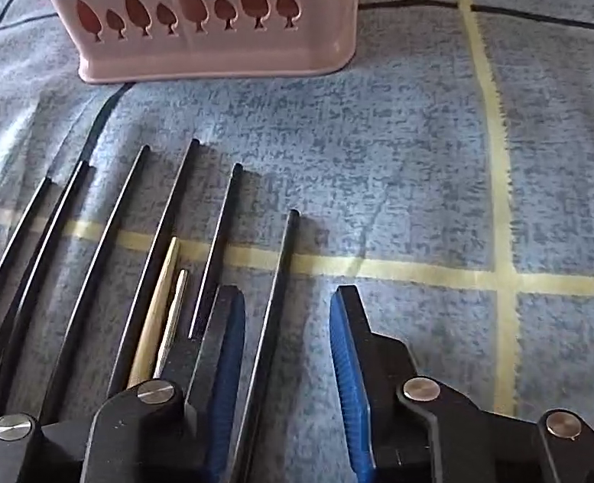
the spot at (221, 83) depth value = 20 cm.
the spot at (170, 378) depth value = 9 cm.
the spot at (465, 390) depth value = 12 cm.
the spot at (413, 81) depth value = 19 cm.
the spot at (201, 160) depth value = 18 cm.
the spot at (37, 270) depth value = 16 cm.
